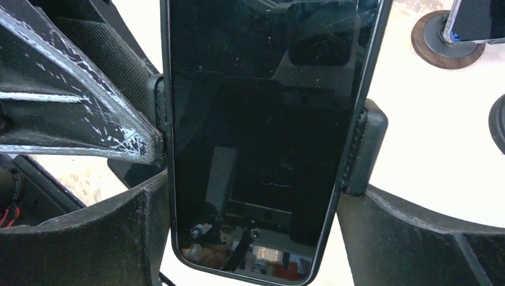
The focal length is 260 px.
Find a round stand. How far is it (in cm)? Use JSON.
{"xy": [449, 58], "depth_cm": 34.1}
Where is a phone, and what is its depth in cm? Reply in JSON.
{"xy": [268, 67], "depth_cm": 9.1}
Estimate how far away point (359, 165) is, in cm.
9.8
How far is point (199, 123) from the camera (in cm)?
10.1
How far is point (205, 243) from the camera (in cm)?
12.2
